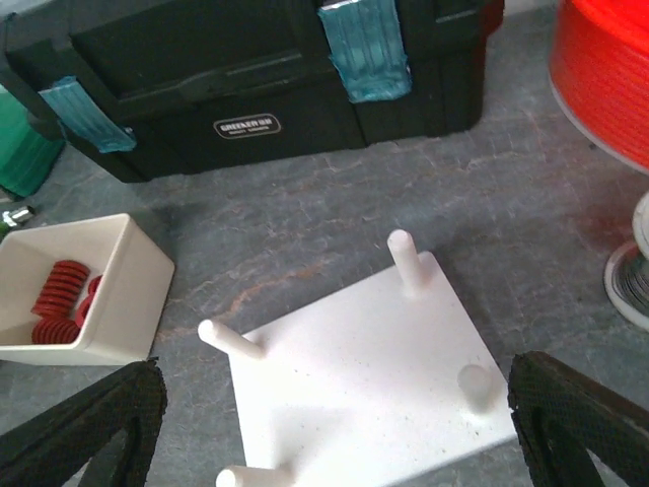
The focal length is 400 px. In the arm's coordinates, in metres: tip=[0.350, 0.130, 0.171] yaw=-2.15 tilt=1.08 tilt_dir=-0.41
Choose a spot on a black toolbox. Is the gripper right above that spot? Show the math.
Black toolbox: at (217, 83)
Where the gripper would land: (409, 445)
Gap right in the picture ≈ -0.094 m
Gap up in the picture ≈ 0.219 m
Picture right, in the arm's axes = (cos(yaw), sin(yaw)) = (cos(-2.15), sin(-2.15)) = (-0.547, -0.837)
Picture up, in the arm's axes = (-sin(yaw), cos(yaw)) = (0.837, -0.547)
Move = gap right × picture right + gap up × picture up = -0.094 × (-0.547, -0.837) + 0.219 × (0.837, -0.547) = (0.235, -0.041) m
Target = tip + move = (0.350, 0.130) + (0.235, -0.041) = (0.585, 0.089) m
Length of the move = √(0.235² + (-0.041)²) = 0.239 m
Lined up (within 0.02 m)? 0.239 ≥ 0.02, so no
